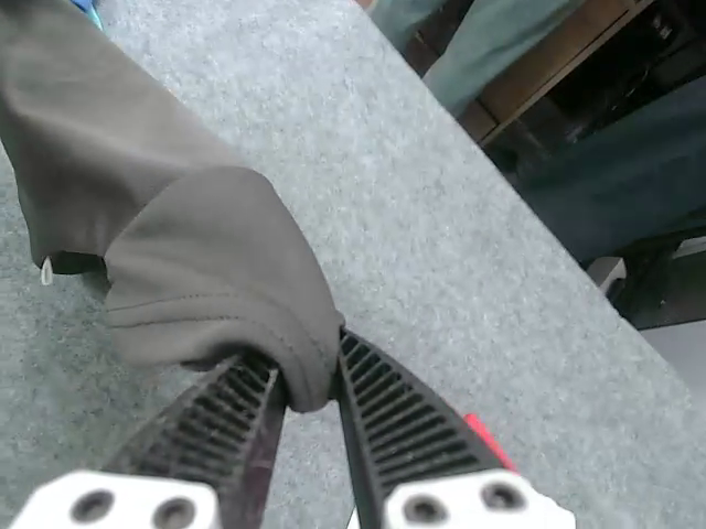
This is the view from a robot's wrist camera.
Q1. The surface at [645, 443] is how far from the camera?
A1. 45 centimetres

Q2. Can you tell me which is farther away, the surface at [149, 387] or the surface at [557, 412]?
A2. The surface at [557, 412]

Q3. How far back from the lens is the surface at [552, 402]?
A3. 43 centimetres

Q4. I want to know how far the surface at [526, 430] is from the camera.
A4. 41 centimetres

Q5. distance camera the surface at [329, 236]
A5. 40 centimetres

